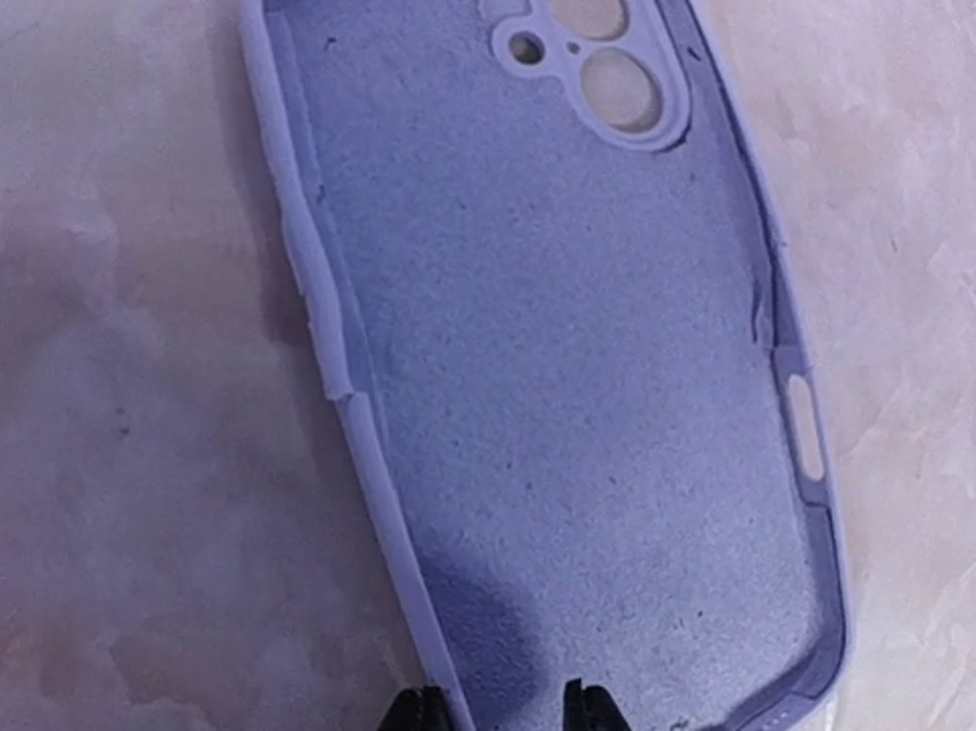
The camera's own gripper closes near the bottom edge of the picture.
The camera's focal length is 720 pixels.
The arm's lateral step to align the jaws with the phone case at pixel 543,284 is 0.7 centimeters right.
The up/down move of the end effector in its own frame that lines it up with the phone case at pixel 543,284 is 5.0 centimeters up.
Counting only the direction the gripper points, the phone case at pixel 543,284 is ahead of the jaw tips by 4.1 centimeters.
